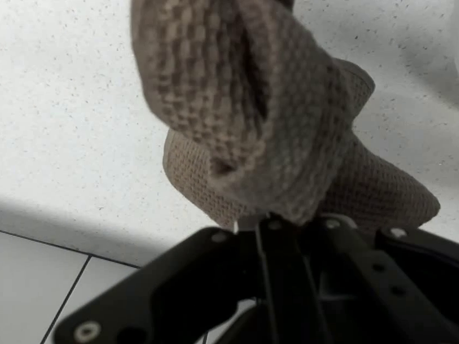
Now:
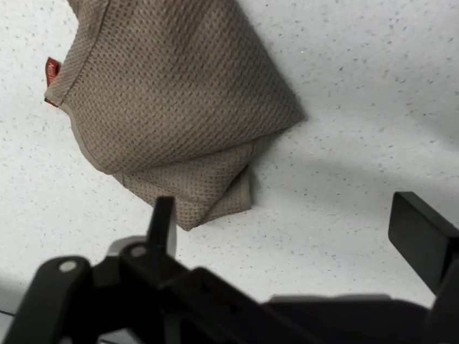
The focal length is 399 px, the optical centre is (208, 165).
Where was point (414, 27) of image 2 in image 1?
[414, 5]
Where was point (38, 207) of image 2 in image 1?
[96, 152]
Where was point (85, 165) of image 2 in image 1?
[141, 116]
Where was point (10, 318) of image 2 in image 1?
[65, 251]
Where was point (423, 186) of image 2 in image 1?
[416, 131]
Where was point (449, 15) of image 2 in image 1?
out of view
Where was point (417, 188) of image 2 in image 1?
[410, 133]
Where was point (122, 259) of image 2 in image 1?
on the gripper
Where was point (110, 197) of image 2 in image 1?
[159, 144]
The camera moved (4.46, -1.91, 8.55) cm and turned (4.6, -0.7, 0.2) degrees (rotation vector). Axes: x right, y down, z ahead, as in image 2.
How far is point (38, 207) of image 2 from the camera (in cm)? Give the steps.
In image 1: (96, 152)
Lens distortion: small
Without the rotation = (96, 152) rotated by (-4.6, 0.7, -0.2) degrees = (101, 184)
Parallax in x = 101 - 38 = 63 px
Pixels from centre = 101 - 208 = -107 px
Depth = (focal length * move right - pixels from centre * move ahead) / parallax = (399 * 4.46 - (-107) * 8.55) / 63 = (1779.54 - (-914.85)) / 63 = 2694.39 / 63 = 42.8 cm
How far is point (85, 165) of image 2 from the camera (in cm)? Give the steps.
In image 1: (141, 116)
Lens distortion: small
Without the rotation = (141, 116) rotated by (-4.6, 0.7, -0.2) degrees = (146, 149)
Parallax in x = 146 - 85 = 61 px
Pixels from centre = 146 - 208 = -62 px
Depth = (focal length * move right - pixels from centre * move ahead) / parallax = (399 * 4.46 - (-62) * 8.55) / 61 = (1779.54 - (-530.1)) / 61 = 2309.64 / 61 = 37.9 cm
